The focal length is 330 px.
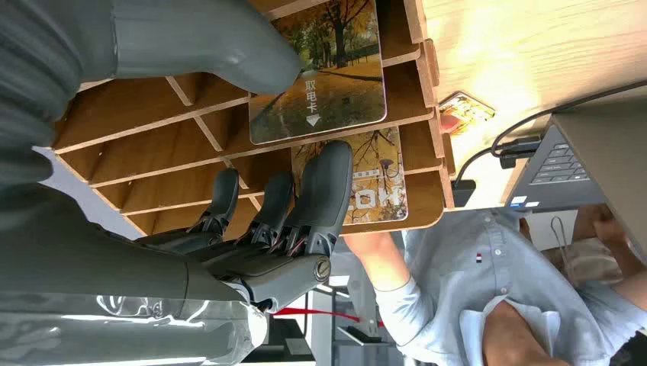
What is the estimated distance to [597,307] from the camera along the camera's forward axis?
0.585 m

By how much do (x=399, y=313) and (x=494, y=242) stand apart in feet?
0.875

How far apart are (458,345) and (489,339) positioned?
0.184 ft

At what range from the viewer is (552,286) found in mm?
635

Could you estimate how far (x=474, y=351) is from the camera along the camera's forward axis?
1.972 feet

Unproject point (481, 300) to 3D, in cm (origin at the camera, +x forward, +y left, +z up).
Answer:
(63.3, -30.9, -21.9)

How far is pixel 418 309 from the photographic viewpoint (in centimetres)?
59.4

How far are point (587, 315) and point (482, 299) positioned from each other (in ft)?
0.580

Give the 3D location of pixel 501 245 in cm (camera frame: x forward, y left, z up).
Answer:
(67.7, -37.2, -12.2)

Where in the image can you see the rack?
(152, 123)

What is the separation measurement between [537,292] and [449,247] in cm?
18.3

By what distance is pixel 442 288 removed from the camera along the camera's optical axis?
63.5 centimetres

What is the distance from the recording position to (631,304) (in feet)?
1.803

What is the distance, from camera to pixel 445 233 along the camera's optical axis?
73.5 centimetres

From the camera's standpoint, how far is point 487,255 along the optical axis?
0.669 m

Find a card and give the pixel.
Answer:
[336,84]
